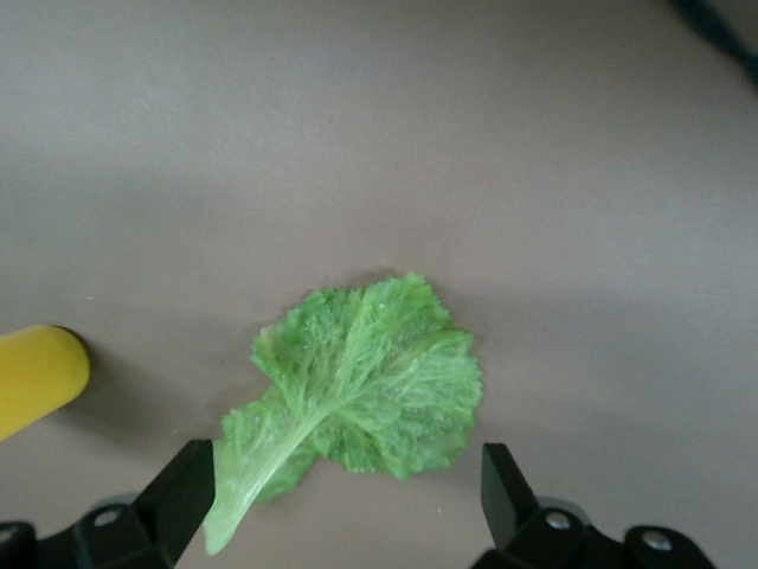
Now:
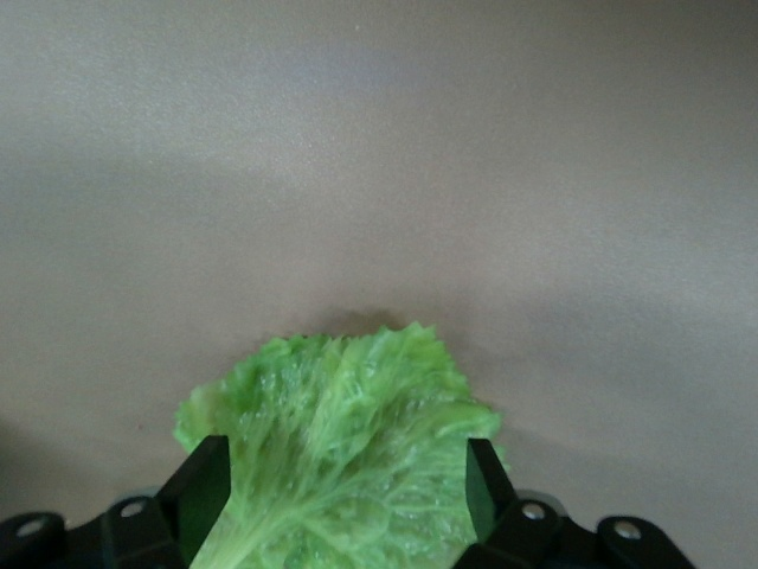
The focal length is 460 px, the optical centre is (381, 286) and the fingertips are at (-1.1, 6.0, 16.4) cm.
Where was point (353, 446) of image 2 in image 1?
[373, 358]
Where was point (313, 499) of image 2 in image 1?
[347, 398]
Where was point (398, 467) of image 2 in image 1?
[405, 374]
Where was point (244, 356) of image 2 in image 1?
[293, 306]
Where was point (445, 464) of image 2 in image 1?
[437, 371]
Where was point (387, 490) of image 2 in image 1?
[398, 391]
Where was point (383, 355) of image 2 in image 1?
[390, 294]
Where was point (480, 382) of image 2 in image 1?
[459, 315]
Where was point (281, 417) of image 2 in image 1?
[321, 347]
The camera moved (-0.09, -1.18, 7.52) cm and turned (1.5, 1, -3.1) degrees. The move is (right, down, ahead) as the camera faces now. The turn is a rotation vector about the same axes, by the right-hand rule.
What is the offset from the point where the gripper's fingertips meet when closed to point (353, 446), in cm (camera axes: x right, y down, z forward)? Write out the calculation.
In image 1: (373, 358)
Lens distortion: small
With the camera's turn undone = (373, 358) rotated by (-1.5, -1, 3.1) degrees = (361, 370)
Shift in y = 370 - 446 = -76 px
Pixels from centre = 370 - 286 = 84 px
Depth = (focal length × move down - pixels from centre × move ahead) / shift = (460 × (-1.18) - 84 × 7.52) / (-76) = (-542.8 - 631.68) / (-76) = -1174.48 / (-76) = 15.5 cm
Right of the camera = (x - centre x) × depth / focal length = (353 - 381) × 15.5 / 460 = -0.9 cm
Down from the camera = (y - centre y) × depth / focal length = (446 - 286) × 15.5 / 460 = 5.4 cm
From the fingertips = (right, down, depth) - fingertips = (-0.9, 5.4, 15.5) - (-1.1, 6.0, 16.4) = (0.2, -0.6, -0.9) cm
Between the fingers? yes
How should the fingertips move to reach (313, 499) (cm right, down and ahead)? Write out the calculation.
In image 1: (347, 398)
Lens distortion: small
With the camera's turn undone = (347, 398) rotated by (-1.5, -1, 3.1) degrees = (332, 409)
Shift in y = 409 - 499 = -90 px
Pixels from centre = 409 - 286 = 123 px
Depth = (focal length × move down - pixels from centre × move ahead) / shift = (460 × (-1.18) - 123 × 7.52) / (-90) = (-542.8 - 924.96) / (-90) = -1467.76 / (-90) = 16.3 cm
Right of the camera = (x - centre x) × depth / focal length = (313 - 381) × 16.3 / 460 = -2.4 cm
Down from the camera = (y - centre y) × depth / focal length = (499 - 286) × 16.3 / 460 = 7.5 cm
From the fingertips = (right, down, depth) - fingertips = (-2.4, 7.5, 16.3) - (-1.1, 6.0, 16.4) = (-1.3, 1.5, -0.1) cm
Between the fingers? maybe
